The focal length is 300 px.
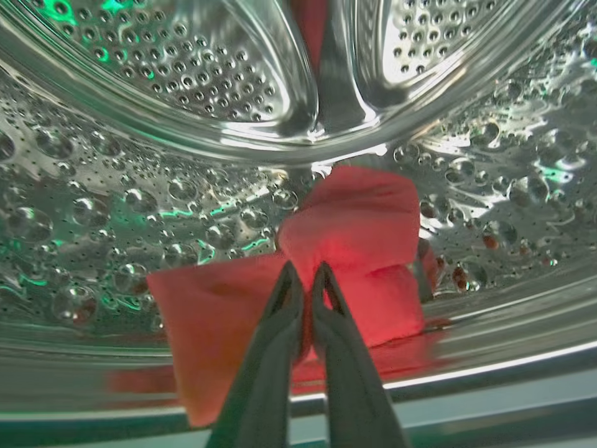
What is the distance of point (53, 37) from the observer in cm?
24.7

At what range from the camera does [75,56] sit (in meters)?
0.257

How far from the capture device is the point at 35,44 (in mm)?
245

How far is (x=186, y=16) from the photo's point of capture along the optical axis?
247mm

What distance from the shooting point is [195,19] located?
9.79 inches

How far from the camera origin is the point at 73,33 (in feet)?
0.816
